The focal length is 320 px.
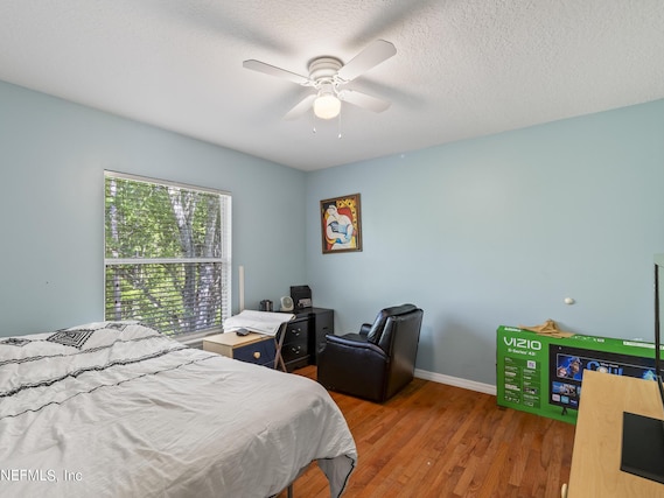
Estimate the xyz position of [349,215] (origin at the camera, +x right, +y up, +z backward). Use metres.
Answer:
(0.22, 0.44, -4.17)

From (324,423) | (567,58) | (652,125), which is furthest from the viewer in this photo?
(652,125)

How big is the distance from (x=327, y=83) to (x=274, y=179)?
230cm

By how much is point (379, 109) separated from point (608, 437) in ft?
6.59

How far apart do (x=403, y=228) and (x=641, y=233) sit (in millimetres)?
1993

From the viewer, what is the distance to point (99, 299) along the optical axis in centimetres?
258

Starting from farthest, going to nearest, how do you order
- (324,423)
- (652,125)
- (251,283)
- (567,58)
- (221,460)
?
(251,283) > (652,125) > (567,58) > (324,423) > (221,460)

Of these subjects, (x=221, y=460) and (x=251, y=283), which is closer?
(x=221, y=460)

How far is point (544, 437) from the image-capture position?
2.42m

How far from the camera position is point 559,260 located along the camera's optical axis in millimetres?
2901

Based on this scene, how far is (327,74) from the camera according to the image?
76.4 inches

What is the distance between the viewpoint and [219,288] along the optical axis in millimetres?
3548

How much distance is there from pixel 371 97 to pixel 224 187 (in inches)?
82.5

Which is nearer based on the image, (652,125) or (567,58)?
(567,58)

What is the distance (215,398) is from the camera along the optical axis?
155 centimetres

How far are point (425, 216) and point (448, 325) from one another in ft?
3.95

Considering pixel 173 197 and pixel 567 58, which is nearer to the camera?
pixel 567 58

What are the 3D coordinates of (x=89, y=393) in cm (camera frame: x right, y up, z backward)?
(-121, -72, -160)

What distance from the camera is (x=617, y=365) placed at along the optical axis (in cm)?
244

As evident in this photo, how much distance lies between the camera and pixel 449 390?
3314 millimetres

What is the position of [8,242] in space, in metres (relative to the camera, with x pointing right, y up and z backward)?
(-2.18, 0.05, -2.15)

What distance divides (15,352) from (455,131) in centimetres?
372

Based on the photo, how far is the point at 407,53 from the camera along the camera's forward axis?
190 cm
